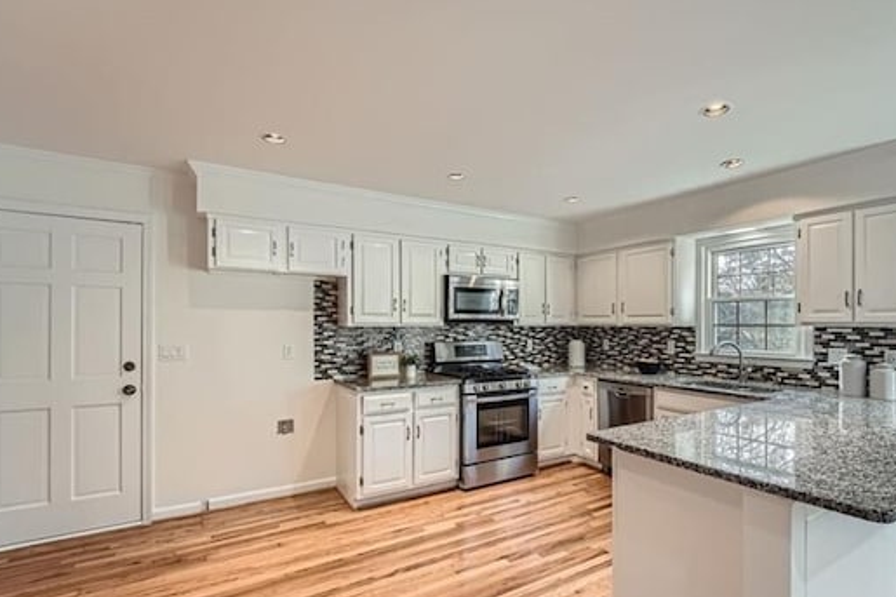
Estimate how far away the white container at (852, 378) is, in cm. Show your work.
Opposite edges: (852, 354), (852, 397)
True size ~ 27.2 cm
Size in pixels = 397 - 354 = 43 px
Focal length ~ 490 px
Depth = focal length * true size / size in pixels = 490 * 27.2 / 43 = 310.0 cm
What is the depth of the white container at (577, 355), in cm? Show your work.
Opposite edges: (576, 338), (576, 372)
True size ~ 35.7 cm
Size in pixels = 372 - 338 = 34 px
Depth = focal length * true size / size in pixels = 490 * 35.7 / 34 = 514.5 cm
